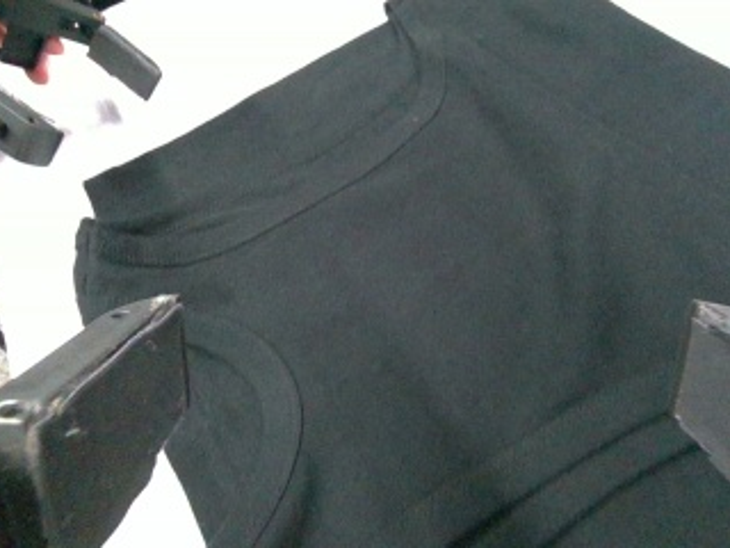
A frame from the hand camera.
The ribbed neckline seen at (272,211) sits 25.7 cm from the camera.
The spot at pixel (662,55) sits 26.4 cm from the camera.
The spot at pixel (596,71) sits 26.7 cm from the camera.
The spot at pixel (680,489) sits 15.3 cm from the camera.
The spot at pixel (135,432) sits 7.3 cm from the camera.
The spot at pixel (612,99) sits 25.3 cm from the camera.
